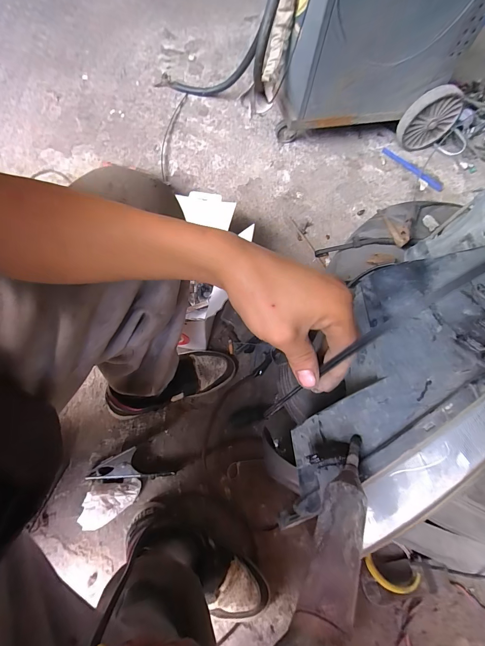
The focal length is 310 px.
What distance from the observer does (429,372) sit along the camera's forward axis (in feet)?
0.91

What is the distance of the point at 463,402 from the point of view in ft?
0.82

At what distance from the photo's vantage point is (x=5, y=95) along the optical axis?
1.02 m

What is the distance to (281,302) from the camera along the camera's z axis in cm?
21.0

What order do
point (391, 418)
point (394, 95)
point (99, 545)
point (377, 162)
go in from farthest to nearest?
point (377, 162) > point (394, 95) > point (99, 545) > point (391, 418)

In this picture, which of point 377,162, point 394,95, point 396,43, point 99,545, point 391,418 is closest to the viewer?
point 391,418

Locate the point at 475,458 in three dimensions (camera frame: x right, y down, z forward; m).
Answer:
(0.194, 0.113, 0.257)

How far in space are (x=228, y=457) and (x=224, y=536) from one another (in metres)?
0.14

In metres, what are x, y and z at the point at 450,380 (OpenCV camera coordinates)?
(0.180, 0.049, 0.268)

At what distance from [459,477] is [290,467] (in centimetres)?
24.3

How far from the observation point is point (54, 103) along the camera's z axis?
103.6 cm

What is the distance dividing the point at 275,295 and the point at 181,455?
0.54 meters

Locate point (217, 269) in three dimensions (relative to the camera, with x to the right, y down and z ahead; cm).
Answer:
(-1.7, -3.7, 21.5)

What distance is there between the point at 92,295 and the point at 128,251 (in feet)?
0.30

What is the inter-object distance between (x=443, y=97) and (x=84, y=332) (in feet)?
3.77

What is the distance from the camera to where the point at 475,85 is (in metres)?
1.16

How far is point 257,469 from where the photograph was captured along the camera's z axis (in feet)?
2.07

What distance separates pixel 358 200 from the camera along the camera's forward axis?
974 mm

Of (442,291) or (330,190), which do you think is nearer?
(442,291)

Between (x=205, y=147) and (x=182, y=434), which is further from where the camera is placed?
(x=205, y=147)

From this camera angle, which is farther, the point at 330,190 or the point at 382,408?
the point at 330,190

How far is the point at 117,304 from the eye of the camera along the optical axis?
0.31 metres

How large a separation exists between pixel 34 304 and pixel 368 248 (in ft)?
1.65
